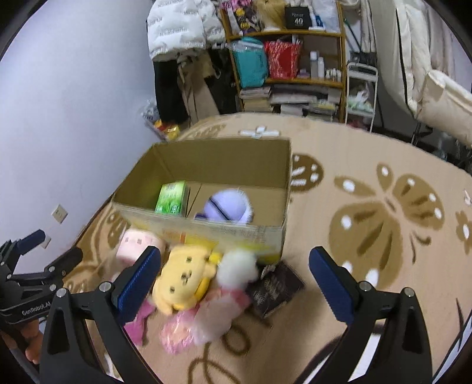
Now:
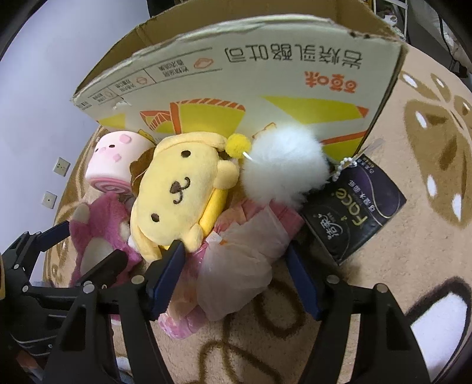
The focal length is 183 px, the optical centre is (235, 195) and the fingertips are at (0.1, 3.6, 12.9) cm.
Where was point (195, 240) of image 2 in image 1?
[192, 303]
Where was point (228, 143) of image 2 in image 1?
[210, 256]
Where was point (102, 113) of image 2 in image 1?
[136, 221]
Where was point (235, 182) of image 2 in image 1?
[213, 275]
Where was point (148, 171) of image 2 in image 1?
[166, 265]
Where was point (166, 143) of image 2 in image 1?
[178, 251]
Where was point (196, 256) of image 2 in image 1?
[192, 311]
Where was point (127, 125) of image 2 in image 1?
[150, 230]
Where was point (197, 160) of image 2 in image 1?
[195, 263]
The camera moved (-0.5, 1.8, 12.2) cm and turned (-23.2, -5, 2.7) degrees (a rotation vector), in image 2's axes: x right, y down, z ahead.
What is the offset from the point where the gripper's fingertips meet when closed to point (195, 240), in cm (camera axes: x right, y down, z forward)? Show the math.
Match in image 1: (192, 303)
Lens distortion: too large to triangulate
Depth ≈ 11.0 cm
Right of the camera = (x - centre x) · depth / focal length = (195 - 235) · 11.0 / 183 = -2.4 cm
Down from the camera = (y - centre y) · depth / focal length = (240 - 195) · 11.0 / 183 = 2.7 cm
From the fingertips = (right, down, depth) - fingertips = (-2.4, 2.7, 11.0) - (0.1, 3.6, 12.9) = (-2.5, -0.9, -1.9) cm
If I closed now, would that point be between the fingertips? maybe
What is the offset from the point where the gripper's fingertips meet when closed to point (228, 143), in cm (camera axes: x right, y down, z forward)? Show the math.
Match in image 1: (210, 256)
Lens distortion: too large to triangulate
Depth ≈ 11.0 cm
Right of the camera ≈ -0.4 cm
Down from the camera ≈ -3.3 cm
From the fingertips = (right, down, depth) - fingertips = (-0.4, -3.3, 11.0) - (0.1, 3.6, 12.9) = (-0.5, -6.9, -1.9) cm
If I closed now, would that point be between the fingertips? no
